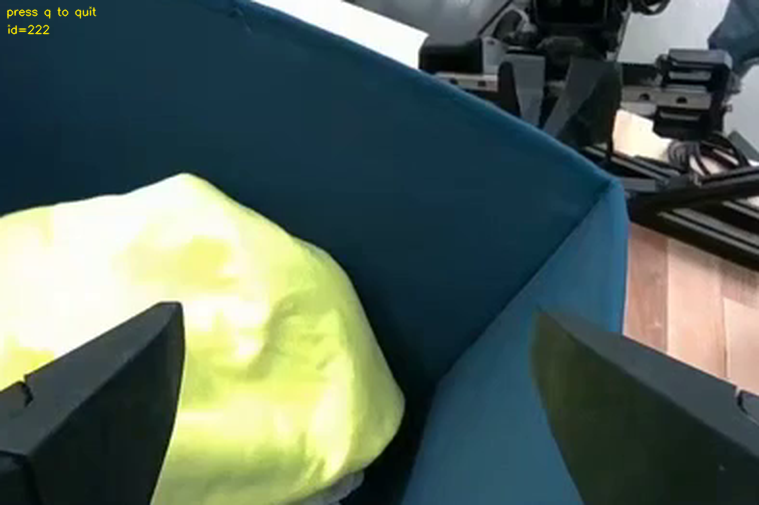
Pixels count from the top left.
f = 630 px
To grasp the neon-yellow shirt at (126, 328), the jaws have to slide left.
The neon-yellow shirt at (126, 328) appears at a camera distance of 0.096 meters.
